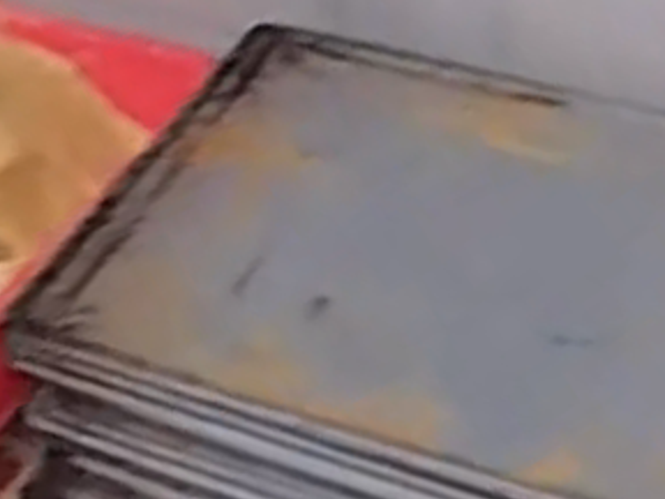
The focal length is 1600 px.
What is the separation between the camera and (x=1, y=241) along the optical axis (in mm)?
1148

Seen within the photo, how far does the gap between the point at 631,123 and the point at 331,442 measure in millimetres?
310

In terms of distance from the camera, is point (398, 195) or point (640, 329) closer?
point (640, 329)

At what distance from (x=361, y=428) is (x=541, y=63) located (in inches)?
12.76

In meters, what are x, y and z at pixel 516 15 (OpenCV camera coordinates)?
(0.118, -0.151, 1.025)

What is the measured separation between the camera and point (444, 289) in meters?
0.911

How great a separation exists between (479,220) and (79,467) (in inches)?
10.91

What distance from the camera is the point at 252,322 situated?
0.888 metres

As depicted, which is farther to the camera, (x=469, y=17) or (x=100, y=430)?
(x=469, y=17)

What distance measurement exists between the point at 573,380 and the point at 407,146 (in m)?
0.212

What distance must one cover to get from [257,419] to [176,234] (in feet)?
0.490

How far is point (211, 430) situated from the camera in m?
0.868

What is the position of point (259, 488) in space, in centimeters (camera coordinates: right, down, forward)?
(-4.0, 13.1, 87.8)

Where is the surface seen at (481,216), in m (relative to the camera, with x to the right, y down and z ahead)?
(0.089, -0.020, 0.952)

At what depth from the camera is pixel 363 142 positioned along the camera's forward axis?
101.1cm

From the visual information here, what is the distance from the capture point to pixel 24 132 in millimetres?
1143

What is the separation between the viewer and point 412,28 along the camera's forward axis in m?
1.051

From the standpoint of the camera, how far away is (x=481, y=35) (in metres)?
1.033

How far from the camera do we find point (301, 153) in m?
1.009

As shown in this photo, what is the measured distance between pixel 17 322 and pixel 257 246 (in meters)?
0.145
